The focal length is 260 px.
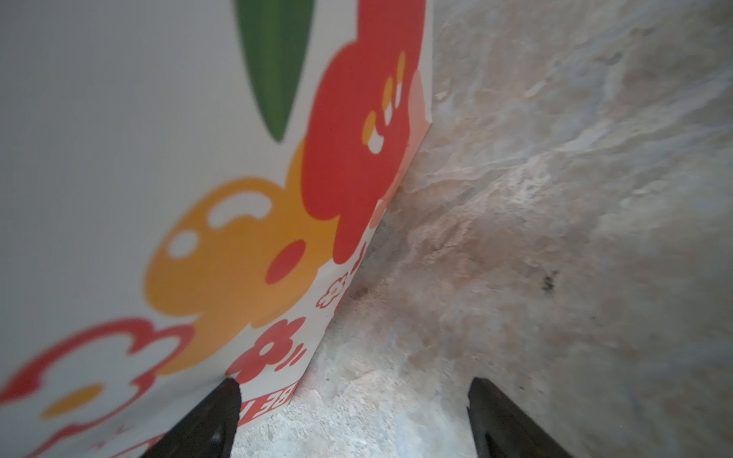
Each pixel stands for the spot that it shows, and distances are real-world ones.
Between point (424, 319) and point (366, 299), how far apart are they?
0.04 m

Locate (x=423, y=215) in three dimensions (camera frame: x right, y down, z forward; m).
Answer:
(0.043, -0.017, 0.156)

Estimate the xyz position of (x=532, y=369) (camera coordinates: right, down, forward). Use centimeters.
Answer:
(7.7, 4.9, 11.0)

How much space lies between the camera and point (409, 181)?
16.9 centimetres

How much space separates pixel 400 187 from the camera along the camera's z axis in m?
0.17

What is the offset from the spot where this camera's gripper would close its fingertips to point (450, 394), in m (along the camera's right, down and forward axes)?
(0.048, 0.016, 0.030)

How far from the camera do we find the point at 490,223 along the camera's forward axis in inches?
5.28

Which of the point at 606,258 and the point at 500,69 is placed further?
the point at 500,69

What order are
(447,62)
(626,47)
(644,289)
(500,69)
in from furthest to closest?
(447,62) → (500,69) → (626,47) → (644,289)

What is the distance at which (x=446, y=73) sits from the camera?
0.572 feet

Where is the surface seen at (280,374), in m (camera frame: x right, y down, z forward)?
(-0.039, 0.063, 0.137)

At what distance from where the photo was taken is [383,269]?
162 millimetres

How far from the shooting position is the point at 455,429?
0.12m

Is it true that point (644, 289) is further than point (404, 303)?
No

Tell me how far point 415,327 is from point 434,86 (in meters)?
0.15

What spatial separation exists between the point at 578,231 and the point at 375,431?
0.14 meters

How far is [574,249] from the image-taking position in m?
0.11

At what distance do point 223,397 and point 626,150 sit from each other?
0.18 m

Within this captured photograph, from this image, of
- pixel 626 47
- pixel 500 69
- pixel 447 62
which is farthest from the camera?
pixel 447 62

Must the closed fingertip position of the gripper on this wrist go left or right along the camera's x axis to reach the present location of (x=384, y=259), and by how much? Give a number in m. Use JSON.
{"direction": "right", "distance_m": 0.021}

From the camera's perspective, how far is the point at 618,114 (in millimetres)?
117

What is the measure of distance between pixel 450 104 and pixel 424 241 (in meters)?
0.09

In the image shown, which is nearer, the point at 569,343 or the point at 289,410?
the point at 569,343

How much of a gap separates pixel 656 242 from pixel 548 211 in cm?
3.6

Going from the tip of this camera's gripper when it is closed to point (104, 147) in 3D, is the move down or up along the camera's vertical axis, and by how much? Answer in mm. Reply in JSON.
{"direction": "up", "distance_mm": 66}

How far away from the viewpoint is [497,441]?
75mm

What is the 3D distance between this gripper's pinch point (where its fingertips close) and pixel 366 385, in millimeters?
60
